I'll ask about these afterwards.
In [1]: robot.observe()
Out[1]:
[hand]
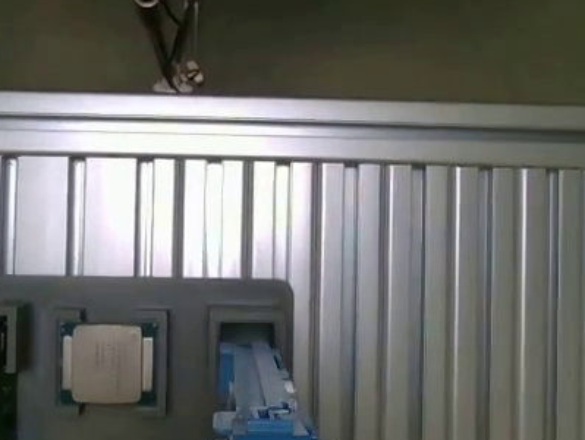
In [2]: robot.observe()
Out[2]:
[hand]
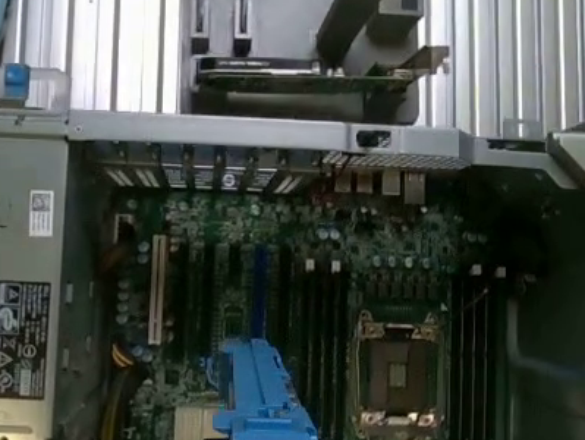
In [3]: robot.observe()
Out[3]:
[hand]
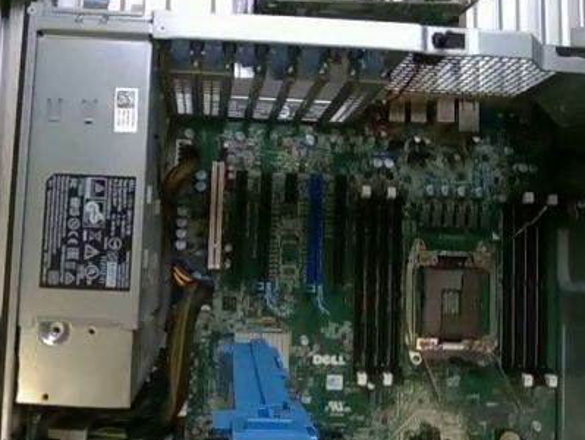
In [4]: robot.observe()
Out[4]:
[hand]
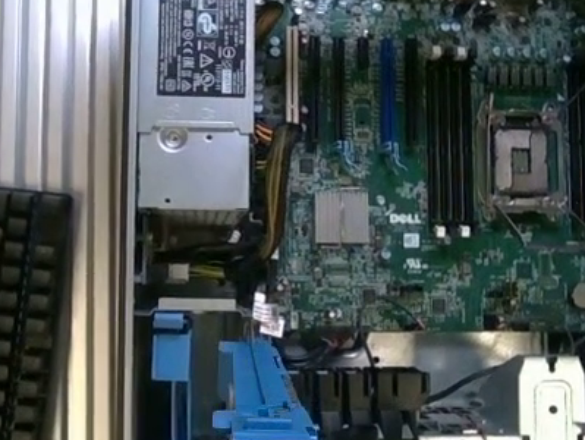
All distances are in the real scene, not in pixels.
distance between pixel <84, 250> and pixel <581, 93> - 0.45m
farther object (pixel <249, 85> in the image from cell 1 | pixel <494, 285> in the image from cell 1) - pixel <249, 85> in the image from cell 1
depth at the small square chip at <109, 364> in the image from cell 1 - 0.30m
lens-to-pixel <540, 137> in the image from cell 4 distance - 0.52m
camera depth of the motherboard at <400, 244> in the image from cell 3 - 0.49m
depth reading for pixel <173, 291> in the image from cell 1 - 0.32m
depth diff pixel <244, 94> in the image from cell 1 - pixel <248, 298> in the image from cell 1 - 0.84m
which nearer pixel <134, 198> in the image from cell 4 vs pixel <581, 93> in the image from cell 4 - pixel <134, 198> in the image from cell 4
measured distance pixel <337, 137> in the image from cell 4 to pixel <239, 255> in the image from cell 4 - 0.15m
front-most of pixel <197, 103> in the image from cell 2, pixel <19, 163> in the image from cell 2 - pixel <19, 163> in the image from cell 2
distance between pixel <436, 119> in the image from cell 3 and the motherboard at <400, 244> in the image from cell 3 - 0.10m
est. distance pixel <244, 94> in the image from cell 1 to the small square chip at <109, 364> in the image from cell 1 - 0.92m
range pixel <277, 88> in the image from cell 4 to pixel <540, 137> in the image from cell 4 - 0.23m
